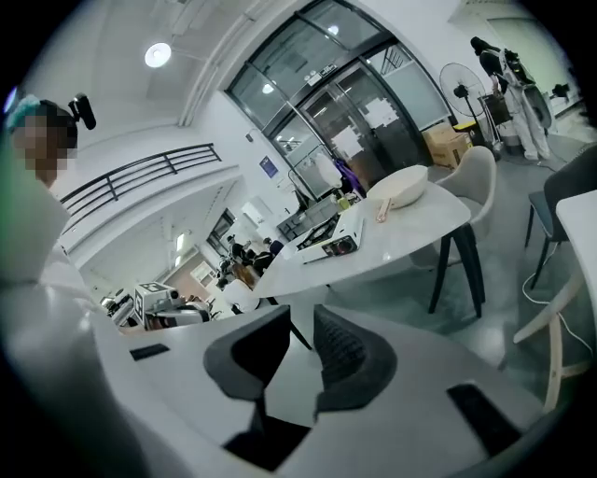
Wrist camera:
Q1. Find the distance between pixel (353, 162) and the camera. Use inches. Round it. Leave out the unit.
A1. 101

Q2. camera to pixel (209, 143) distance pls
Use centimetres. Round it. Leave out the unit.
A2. 298

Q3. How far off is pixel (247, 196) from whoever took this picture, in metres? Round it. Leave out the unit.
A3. 3.71

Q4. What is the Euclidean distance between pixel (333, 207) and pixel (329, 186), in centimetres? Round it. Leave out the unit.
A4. 74

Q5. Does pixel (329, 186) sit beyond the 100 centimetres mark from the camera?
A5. Yep.

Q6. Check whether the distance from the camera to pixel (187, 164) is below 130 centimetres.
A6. Nope.

